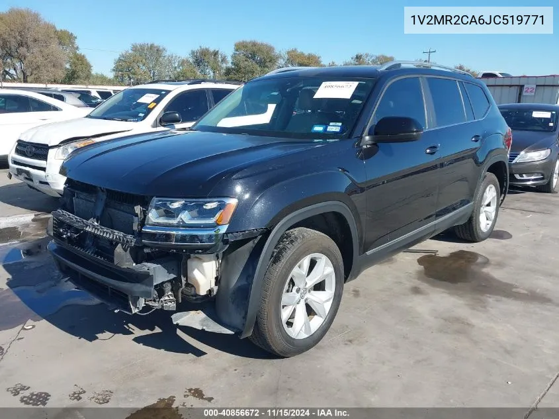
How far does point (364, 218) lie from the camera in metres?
3.49

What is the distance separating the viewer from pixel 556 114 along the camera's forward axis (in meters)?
9.05

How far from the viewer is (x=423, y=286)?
4.43 metres

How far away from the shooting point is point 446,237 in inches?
231

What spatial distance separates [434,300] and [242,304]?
2101mm

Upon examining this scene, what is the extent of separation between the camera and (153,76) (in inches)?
2119

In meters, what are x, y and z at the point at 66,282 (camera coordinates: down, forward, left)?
(0.68, 4.43, 1.98)

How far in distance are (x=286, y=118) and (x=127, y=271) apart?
1.84 meters

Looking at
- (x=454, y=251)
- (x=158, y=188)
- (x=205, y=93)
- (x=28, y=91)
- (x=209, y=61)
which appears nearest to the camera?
(x=158, y=188)

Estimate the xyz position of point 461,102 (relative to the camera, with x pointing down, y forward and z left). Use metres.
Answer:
(-1.08, 4.83, -1.84)

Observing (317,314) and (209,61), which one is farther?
(209,61)

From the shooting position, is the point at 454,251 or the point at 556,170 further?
the point at 556,170

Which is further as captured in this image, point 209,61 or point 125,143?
point 209,61

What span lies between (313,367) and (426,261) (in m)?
2.44

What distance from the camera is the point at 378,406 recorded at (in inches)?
109

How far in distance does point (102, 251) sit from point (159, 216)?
24.1 inches

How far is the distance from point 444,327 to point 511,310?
727 mm

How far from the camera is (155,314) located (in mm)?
3848

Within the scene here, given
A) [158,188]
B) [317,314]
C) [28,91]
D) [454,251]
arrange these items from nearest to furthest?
[158,188], [317,314], [454,251], [28,91]

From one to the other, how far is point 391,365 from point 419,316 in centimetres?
80

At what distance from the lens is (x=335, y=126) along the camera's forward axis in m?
3.62

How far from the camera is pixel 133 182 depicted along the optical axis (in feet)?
9.43

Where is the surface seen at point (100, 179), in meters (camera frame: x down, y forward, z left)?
(-0.20, 3.07, 1.15)
